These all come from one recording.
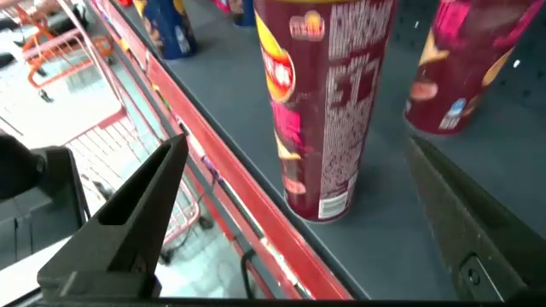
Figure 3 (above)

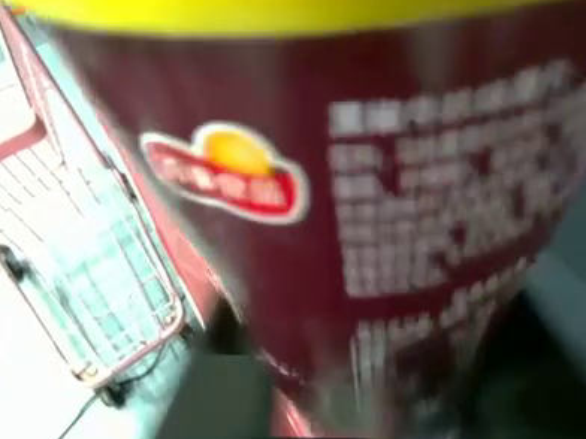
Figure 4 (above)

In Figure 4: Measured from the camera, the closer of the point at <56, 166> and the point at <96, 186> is the point at <56, 166>.
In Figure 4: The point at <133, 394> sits 114.8 cm from the camera.
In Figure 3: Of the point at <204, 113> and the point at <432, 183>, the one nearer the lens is the point at <432, 183>.
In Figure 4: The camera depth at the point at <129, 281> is 130.6 cm.
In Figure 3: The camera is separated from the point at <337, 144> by 16.4 cm.
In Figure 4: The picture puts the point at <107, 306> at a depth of 126.6 cm.
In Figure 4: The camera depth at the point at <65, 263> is 136.6 cm.
